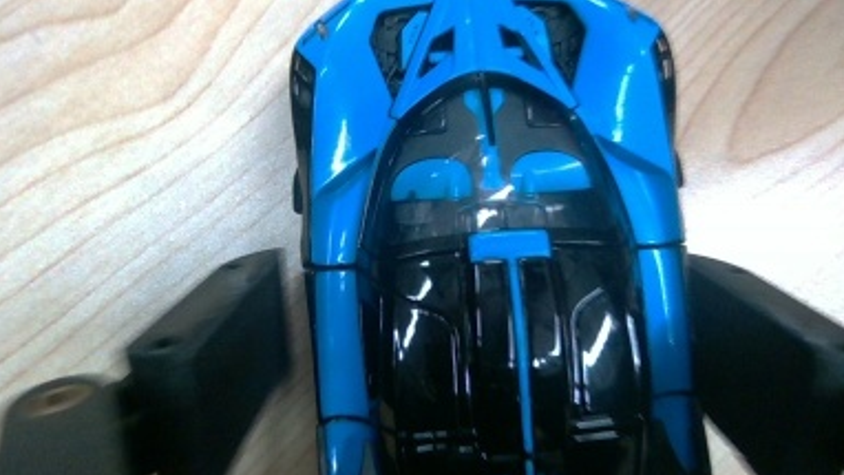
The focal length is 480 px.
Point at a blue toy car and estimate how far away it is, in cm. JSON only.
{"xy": [487, 180], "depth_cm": 7.4}
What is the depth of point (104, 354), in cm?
10.2
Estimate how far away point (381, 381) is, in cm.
6.8
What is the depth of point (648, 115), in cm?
8.1
